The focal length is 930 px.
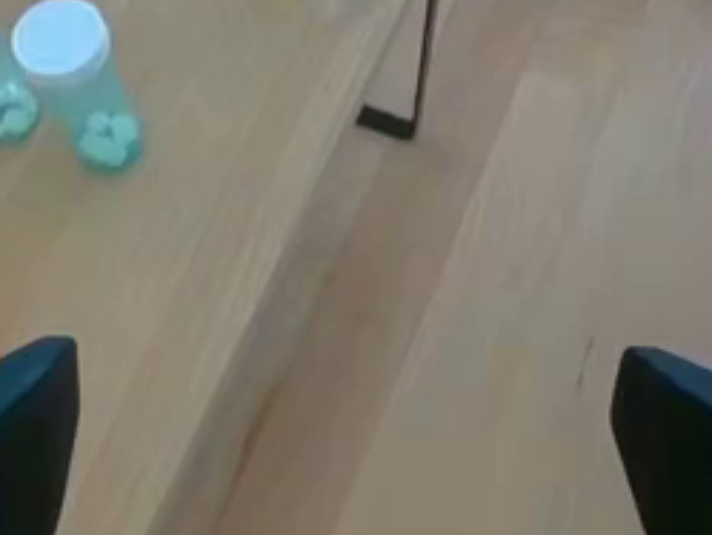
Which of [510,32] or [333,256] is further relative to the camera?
[510,32]

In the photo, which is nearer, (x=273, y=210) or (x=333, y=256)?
(x=273, y=210)

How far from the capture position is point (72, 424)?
0.340 ft

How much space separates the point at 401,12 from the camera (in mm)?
328

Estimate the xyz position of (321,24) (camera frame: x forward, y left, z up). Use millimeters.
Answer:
(324, 13, 86)

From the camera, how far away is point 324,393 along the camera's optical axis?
1.392 ft

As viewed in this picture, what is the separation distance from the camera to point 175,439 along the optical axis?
0.882ft

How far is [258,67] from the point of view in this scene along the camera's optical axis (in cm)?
31.7

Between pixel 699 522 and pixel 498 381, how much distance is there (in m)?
0.337

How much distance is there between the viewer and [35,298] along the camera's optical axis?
11.22 inches

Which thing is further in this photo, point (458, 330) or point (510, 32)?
point (510, 32)

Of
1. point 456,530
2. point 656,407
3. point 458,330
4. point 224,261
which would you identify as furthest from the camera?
point 458,330

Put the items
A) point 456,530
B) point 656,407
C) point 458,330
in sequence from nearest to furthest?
point 656,407
point 456,530
point 458,330

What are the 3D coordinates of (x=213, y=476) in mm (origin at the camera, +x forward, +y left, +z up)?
(410, 64, -92)

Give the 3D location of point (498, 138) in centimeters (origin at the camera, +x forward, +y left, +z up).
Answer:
(47.5, -7.1, 6.5)

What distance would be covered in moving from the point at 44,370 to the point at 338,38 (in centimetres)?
24.7

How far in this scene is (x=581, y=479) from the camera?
411 millimetres

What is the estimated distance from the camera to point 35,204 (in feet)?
0.975

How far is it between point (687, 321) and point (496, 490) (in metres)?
0.119

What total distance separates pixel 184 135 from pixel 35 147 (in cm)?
5.1

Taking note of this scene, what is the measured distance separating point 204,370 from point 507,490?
18.4 centimetres

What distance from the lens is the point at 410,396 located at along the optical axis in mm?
424

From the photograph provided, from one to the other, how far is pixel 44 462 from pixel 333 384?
0.335 metres
